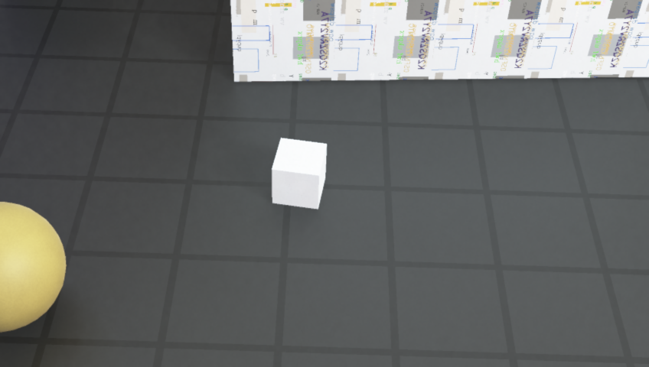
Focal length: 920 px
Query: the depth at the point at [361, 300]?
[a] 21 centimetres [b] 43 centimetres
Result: b
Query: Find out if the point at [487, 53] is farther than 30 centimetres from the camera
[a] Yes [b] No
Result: a
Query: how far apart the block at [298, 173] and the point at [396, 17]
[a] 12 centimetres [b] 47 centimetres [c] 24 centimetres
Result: a
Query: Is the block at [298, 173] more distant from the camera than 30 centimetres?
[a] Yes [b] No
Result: a
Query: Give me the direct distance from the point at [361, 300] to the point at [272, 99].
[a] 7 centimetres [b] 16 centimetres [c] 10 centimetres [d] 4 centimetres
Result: b
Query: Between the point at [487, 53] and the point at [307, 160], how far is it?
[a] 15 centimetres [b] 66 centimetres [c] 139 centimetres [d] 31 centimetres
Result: a
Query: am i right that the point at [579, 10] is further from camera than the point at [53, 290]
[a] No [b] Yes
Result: b
